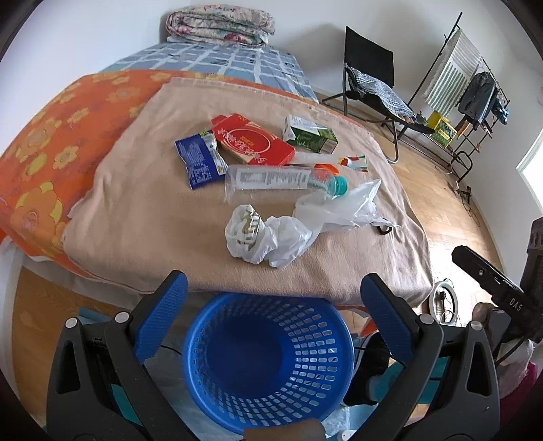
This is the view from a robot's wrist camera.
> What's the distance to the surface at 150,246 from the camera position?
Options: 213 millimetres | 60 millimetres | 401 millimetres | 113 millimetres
213 millimetres
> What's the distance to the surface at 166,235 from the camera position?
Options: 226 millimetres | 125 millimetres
226 millimetres
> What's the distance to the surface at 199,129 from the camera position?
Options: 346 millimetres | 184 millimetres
346 millimetres
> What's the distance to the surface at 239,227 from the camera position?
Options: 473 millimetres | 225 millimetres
225 millimetres
